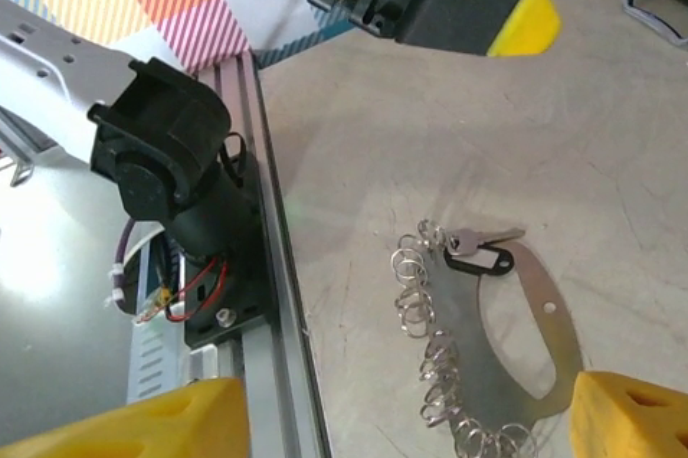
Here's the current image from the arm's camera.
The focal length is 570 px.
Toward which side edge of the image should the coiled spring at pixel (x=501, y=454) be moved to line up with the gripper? left
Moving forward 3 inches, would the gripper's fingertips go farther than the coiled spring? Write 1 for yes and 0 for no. 0
